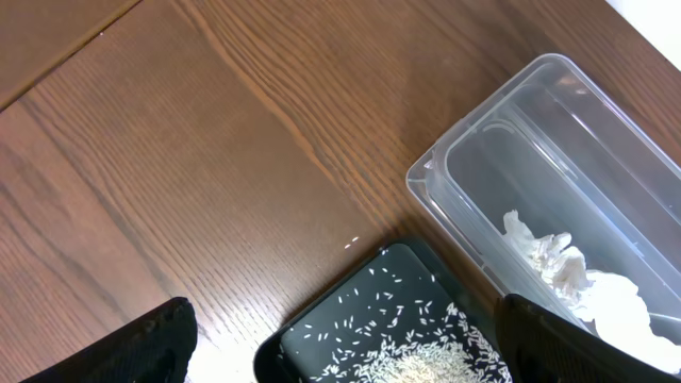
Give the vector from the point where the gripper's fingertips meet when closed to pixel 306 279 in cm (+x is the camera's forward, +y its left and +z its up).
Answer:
(24.4, 3.4, -5.2)

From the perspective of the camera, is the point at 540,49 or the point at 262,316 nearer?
the point at 262,316

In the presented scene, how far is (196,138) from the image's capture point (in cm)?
35.7

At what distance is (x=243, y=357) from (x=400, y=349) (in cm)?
15.1

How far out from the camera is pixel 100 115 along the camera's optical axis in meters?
0.36

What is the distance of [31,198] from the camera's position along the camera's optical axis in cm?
35.3

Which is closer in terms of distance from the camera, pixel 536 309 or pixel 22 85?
pixel 536 309

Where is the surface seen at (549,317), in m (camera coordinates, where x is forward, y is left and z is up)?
(0.077, -0.046, -0.028)

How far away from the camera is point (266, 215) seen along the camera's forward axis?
34.7 centimetres

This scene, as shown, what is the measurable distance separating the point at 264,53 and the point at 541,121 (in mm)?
296

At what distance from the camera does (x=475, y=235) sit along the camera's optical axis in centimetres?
33.8

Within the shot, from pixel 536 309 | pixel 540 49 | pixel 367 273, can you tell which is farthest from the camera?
pixel 540 49

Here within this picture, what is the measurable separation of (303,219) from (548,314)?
0.28 meters

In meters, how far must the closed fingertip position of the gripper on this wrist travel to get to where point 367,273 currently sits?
0.24

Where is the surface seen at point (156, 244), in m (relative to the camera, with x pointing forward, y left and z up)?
(0.346, 0.187, -0.053)

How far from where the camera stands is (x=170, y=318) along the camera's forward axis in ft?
0.27

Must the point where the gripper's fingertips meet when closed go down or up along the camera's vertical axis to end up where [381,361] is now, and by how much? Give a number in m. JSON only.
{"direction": "down", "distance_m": 0.126}

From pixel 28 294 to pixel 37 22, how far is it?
290mm

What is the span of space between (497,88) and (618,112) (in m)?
0.12

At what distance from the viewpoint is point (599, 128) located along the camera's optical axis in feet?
1.15

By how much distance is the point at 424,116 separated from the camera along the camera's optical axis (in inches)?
13.98

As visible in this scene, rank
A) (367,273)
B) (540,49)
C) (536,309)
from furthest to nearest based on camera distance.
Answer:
(540,49) → (367,273) → (536,309)

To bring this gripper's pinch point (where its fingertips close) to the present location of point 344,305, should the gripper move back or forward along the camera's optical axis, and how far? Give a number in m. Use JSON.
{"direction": "forward", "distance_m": 0.236}

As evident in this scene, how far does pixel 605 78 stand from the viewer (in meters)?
0.36

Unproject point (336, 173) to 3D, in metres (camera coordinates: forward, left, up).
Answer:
(0.350, 0.006, 0.018)

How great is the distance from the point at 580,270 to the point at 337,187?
0.749 feet
